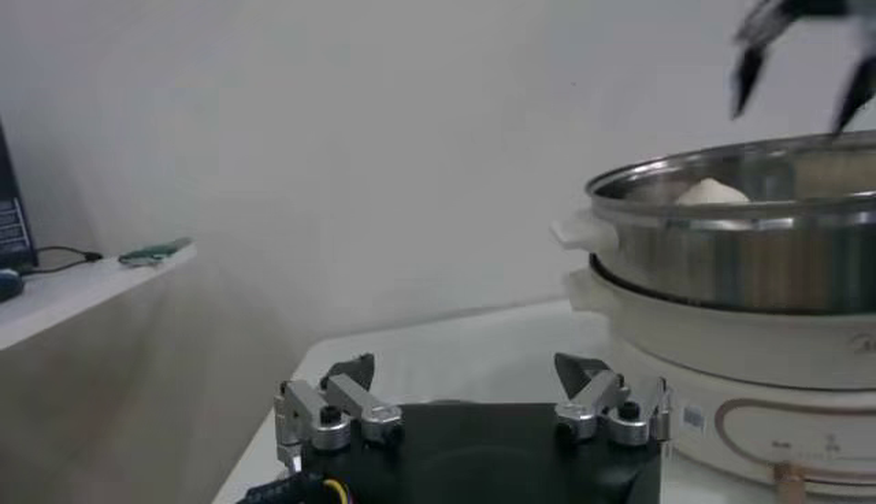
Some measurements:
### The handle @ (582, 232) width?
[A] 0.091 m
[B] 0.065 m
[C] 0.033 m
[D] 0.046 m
D

